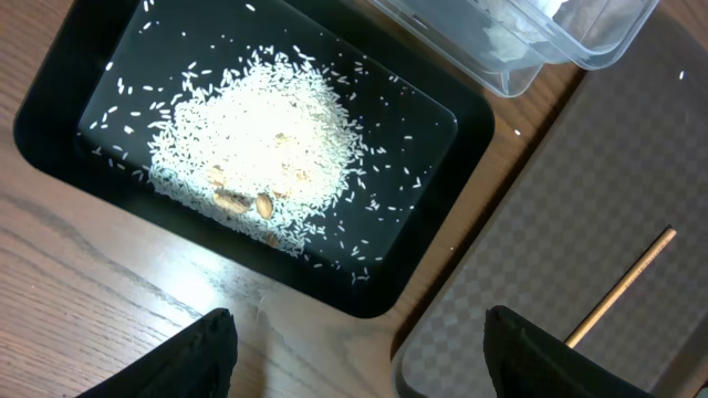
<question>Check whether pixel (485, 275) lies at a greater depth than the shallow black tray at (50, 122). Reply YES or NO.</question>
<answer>YES</answer>
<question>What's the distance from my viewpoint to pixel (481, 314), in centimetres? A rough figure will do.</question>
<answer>approximately 33 centimetres</answer>
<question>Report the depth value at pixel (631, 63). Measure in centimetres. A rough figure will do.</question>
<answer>approximately 31 centimetres</answer>
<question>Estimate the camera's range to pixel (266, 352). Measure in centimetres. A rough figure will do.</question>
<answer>approximately 30 centimetres</answer>
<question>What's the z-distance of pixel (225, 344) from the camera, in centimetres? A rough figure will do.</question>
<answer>approximately 9 centimetres</answer>
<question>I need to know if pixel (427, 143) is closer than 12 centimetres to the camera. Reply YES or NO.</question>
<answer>NO</answer>
